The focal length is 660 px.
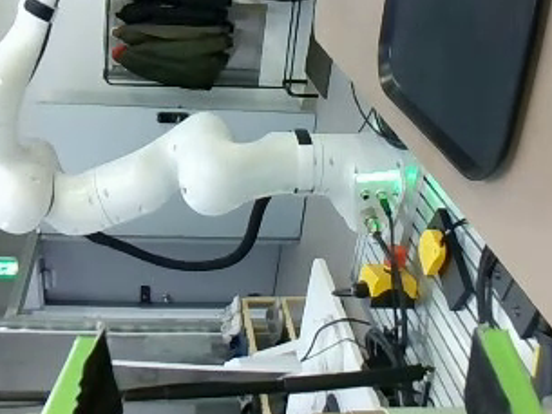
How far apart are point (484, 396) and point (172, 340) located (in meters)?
4.004

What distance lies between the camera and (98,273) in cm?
512.0

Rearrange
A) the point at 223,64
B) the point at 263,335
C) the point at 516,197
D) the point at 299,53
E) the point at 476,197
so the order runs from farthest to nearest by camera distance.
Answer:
1. the point at 299,53
2. the point at 223,64
3. the point at 263,335
4. the point at 476,197
5. the point at 516,197

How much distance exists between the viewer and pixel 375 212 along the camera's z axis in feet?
3.619

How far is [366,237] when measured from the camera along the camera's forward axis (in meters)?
1.206

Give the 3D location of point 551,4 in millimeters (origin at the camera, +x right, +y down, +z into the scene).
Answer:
(219, -158, 466)

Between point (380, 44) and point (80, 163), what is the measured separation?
3.828m

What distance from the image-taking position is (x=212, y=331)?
159.87 inches

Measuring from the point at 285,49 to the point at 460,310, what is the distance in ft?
12.405

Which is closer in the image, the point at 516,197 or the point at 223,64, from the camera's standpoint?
the point at 516,197

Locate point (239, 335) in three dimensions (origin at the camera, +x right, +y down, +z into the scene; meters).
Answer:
(-0.204, 0.730, 3.642)

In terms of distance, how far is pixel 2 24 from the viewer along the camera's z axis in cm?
397.9

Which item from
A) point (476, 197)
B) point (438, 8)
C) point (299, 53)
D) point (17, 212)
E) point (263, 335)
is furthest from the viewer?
point (299, 53)

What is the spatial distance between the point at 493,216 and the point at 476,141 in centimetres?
7.6

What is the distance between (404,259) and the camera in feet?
3.545

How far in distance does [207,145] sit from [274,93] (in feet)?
11.757

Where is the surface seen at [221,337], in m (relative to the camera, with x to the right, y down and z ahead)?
(-0.336, 0.813, 3.991)

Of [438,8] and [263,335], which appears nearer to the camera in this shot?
[438,8]

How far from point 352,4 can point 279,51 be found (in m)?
3.609

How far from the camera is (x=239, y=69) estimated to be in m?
4.499

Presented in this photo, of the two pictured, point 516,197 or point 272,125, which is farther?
point 272,125

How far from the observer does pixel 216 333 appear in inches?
159.06

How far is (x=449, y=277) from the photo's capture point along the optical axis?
3.063 feet
